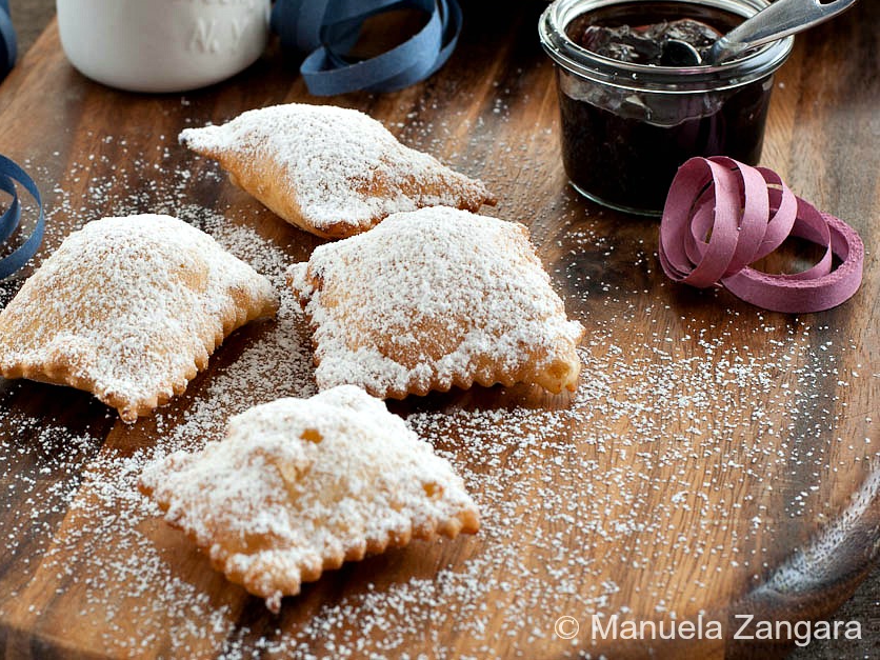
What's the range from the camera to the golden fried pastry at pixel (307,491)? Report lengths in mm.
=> 387
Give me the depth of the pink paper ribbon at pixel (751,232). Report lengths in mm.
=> 461
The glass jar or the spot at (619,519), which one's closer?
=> spot at (619,519)
